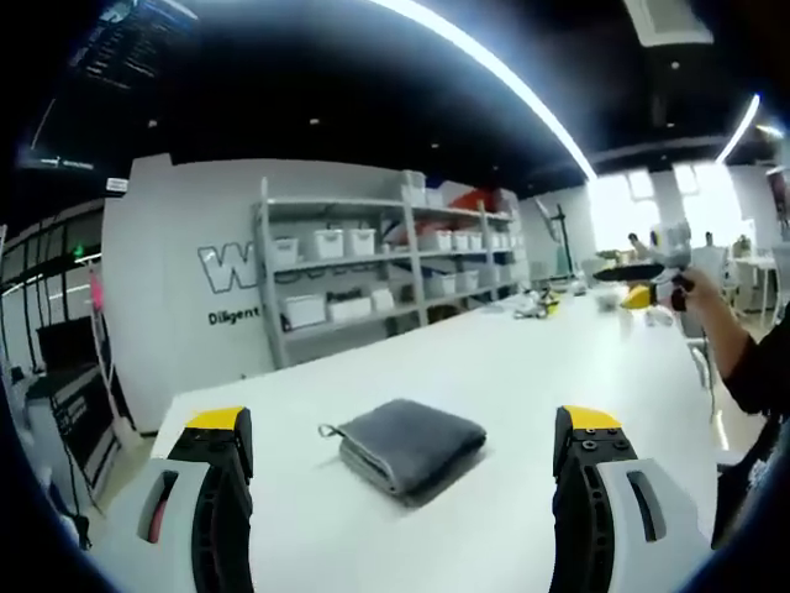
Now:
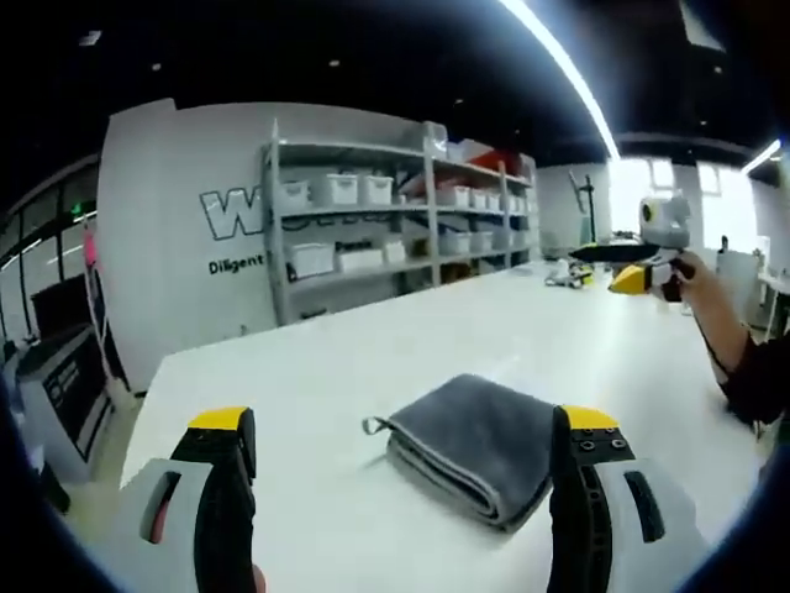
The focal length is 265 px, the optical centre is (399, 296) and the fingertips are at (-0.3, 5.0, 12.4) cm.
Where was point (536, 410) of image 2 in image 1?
[445, 420]
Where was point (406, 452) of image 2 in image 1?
[350, 452]
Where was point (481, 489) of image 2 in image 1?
[386, 470]
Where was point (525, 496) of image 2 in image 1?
[421, 475]
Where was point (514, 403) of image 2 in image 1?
[428, 415]
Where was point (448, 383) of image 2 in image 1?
[386, 404]
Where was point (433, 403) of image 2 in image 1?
[373, 417]
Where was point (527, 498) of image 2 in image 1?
[423, 477]
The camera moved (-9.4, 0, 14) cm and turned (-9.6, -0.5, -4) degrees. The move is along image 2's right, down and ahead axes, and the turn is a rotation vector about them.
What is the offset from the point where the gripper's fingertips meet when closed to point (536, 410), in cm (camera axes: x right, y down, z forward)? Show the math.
Same point in image 1: (445, 420)
Lens distortion: too large to triangulate
Depth ≈ 25.6 cm
Right of the camera ≈ 15.9 cm
Down from the camera ≈ 13.3 cm
From the fingertips = (right, down, depth) − fingertips = (15.9, 13.3, 25.6) − (-0.3, 5.0, 12.4) = (16.2, 8.3, 13.2) cm
Between the fingers? no
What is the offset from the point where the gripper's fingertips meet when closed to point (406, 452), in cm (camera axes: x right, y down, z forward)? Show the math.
Same point in image 1: (350, 452)
Lens distortion: too large to triangulate
Depth ≈ 25.3 cm
Right of the camera ≈ 0.8 cm
Down from the camera ≈ 17.1 cm
From the fingertips = (right, down, depth) − fingertips = (0.8, 17.1, 25.3) − (-0.3, 5.0, 12.4) = (1.1, 12.1, 12.9) cm
Between the fingers? no
